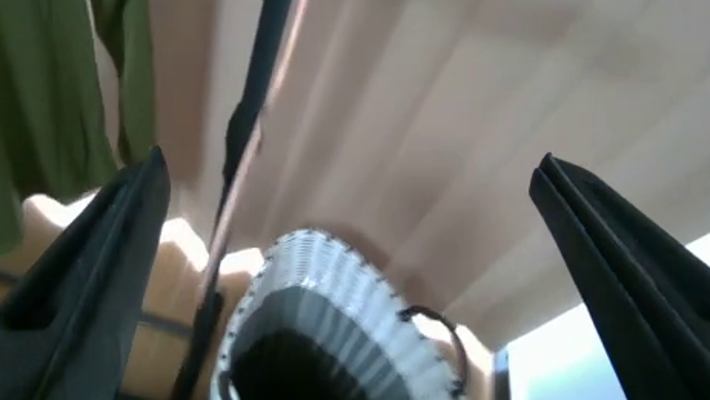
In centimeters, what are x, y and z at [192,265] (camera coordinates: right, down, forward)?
(-35.3, 14.1, 106.5)

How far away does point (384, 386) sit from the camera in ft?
2.783

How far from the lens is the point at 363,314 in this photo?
85.3cm

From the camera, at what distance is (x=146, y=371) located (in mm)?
936

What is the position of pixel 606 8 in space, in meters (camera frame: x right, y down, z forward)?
(0.279, -0.214, 0.574)

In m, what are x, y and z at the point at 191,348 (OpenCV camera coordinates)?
(-0.322, 0.291, 0.963)

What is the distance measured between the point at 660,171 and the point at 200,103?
697 millimetres

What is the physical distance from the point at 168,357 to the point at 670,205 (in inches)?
35.39

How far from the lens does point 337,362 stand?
93.6 centimetres

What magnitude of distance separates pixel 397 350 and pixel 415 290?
1.109 ft

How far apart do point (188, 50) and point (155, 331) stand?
0.568 m

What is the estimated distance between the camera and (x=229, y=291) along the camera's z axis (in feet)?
3.498

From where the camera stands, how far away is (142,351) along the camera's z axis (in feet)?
3.123

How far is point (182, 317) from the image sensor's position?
1.008 metres

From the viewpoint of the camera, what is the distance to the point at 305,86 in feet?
2.470

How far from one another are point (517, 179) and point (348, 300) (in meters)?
0.342

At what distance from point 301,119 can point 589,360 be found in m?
0.711

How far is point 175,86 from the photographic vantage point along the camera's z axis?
785 mm
